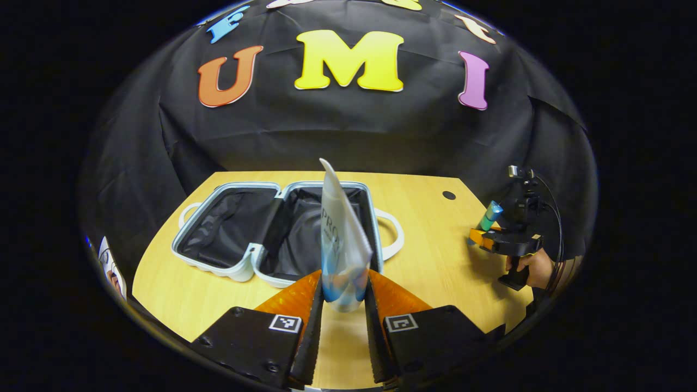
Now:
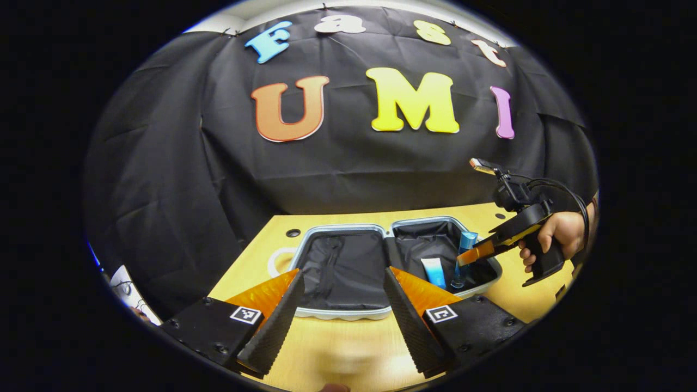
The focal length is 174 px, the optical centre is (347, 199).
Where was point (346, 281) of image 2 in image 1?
[224, 235]
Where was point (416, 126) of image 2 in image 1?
[345, 83]
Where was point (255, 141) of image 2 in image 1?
[197, 108]
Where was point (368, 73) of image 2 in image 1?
[299, 36]
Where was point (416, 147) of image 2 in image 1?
[345, 105]
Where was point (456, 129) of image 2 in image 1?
[399, 88]
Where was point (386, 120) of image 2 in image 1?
[310, 78]
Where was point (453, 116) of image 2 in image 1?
[396, 73]
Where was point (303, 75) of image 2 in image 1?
[242, 47]
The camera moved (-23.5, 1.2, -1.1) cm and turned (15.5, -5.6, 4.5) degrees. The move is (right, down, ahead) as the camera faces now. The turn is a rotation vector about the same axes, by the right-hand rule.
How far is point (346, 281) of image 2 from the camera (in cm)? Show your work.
Match in image 1: (224, 235)
Lens distortion: too large to triangulate
Estimated depth ≈ 31.2 cm
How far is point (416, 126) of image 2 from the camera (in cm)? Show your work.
Match in image 1: (345, 83)
Lens distortion: too large to triangulate
Estimated depth ≈ 53.7 cm
